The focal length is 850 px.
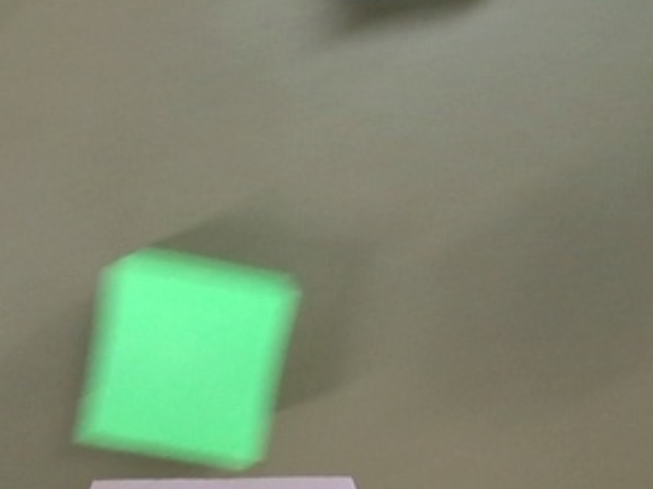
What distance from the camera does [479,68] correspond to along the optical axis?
0.343m

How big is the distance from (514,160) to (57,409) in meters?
0.210

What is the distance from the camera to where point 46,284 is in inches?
13.05

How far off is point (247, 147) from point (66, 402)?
0.127 meters

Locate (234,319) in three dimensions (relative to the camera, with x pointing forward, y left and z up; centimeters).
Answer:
(28.2, 3.1, -2.5)

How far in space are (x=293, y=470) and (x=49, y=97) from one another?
0.180 m

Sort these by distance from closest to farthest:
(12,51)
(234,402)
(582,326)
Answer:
(234,402)
(12,51)
(582,326)

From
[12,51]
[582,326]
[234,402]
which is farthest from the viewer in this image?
[582,326]

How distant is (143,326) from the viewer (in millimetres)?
279

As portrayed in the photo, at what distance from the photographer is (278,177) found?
0.338 meters

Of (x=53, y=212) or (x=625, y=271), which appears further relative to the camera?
(x=625, y=271)

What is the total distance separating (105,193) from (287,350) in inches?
3.78

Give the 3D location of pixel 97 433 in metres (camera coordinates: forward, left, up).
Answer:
(0.279, 0.078, -0.064)

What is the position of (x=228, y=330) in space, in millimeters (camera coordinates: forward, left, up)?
(281, 33, -29)

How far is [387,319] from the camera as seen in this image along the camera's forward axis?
34.7 centimetres

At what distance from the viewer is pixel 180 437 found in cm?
28.2

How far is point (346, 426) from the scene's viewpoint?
349mm

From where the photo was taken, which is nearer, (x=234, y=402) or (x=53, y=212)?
(x=234, y=402)

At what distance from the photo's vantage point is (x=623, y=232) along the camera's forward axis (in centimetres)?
35.4

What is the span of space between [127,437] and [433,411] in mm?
133

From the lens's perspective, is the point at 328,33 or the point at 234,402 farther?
the point at 328,33

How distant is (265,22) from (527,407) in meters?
0.189

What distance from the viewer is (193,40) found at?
331 millimetres
